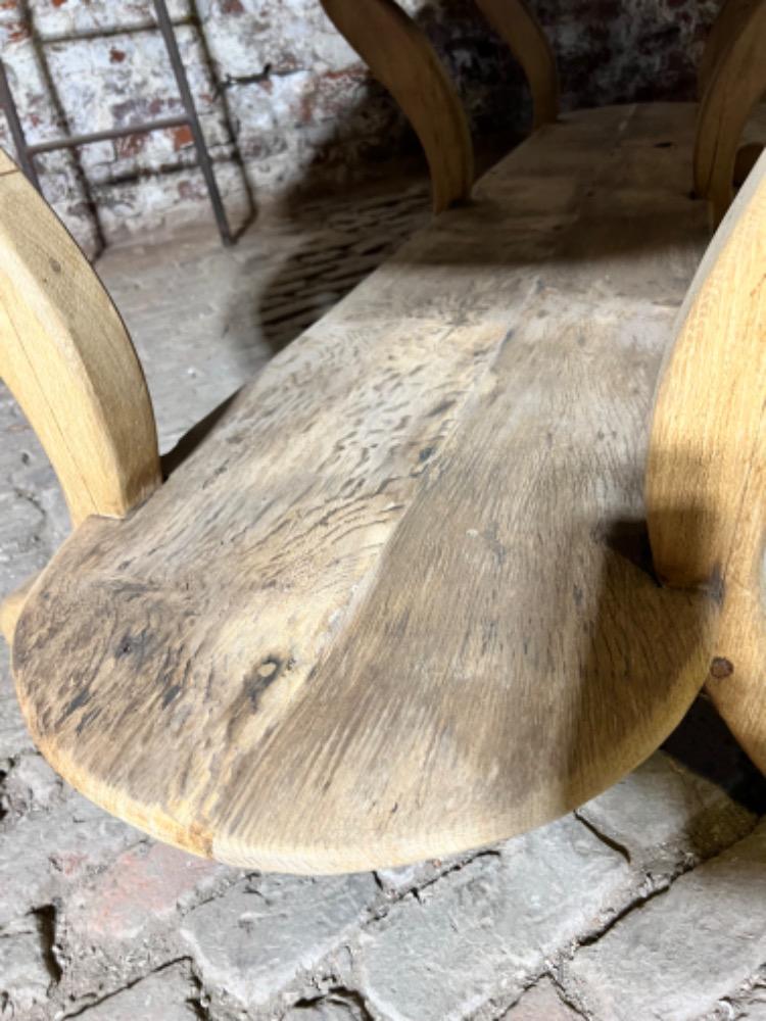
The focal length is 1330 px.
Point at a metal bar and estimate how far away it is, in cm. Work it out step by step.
Pixel: (107, 135)
Opposite edges: (28, 149), (187, 118)
Size in pixels = √((187 − 28)² + (149 − 118)²) = 162 px
True size ≈ 36.1 cm
Distance from the camera = focal length × true size / size in pixels = 1330 × 36.1 / 162 = 296.4 cm
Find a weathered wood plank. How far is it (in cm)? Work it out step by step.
Pixel: (405, 546)
Opposite edges: (166, 834), (687, 111)
Size in pixels = √((687 − 166)² + (834 − 111)²) = 891 px
True size ≈ 84.7 cm
Distance from the camera = focal length × true size / size in pixels = 1330 × 84.7 / 891 = 126.4 cm
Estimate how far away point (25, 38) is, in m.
2.922
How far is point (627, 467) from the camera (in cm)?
131.3
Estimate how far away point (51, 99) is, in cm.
299.9
